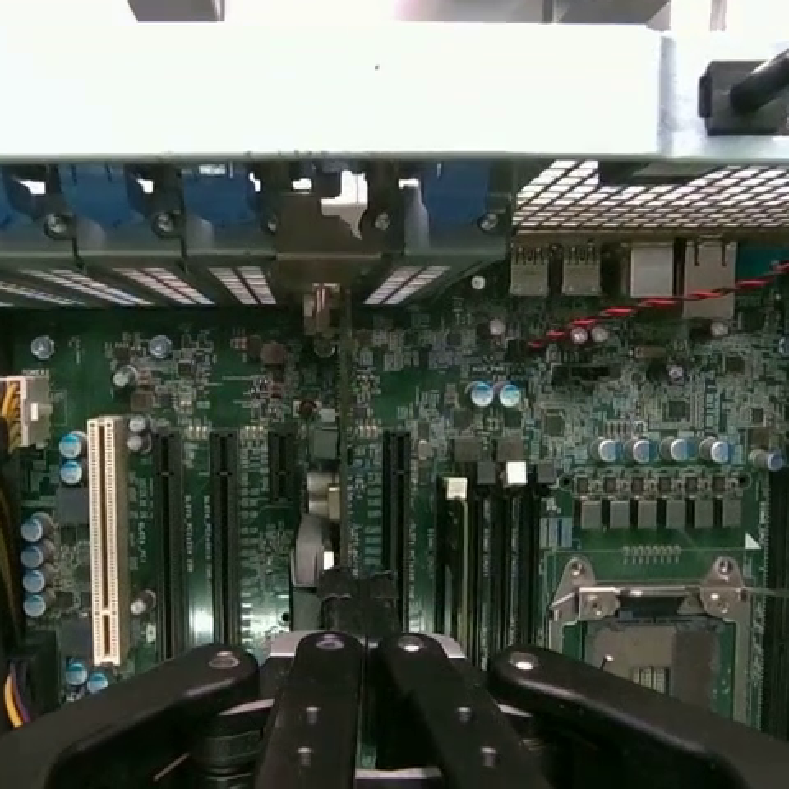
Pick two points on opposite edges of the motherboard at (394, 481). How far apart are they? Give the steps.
True size ≈ 27.0 cm
Opposite edges: (22, 469), (771, 494)
Size in the image = √((771 − 22)² + (494 − 469)²) = 749 px
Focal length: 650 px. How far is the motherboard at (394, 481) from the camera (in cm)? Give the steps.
Distance from the camera = focal length × true size / size in the image = 650 × 27.0 / 749 = 23.4 cm
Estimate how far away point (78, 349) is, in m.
0.226
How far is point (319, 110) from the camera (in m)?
0.079
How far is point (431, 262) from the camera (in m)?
0.129
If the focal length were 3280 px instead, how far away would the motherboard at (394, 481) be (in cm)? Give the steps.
Distance from the camera = focal length × true size / size in the image = 3280 × 27.0 / 749 = 118.2 cm
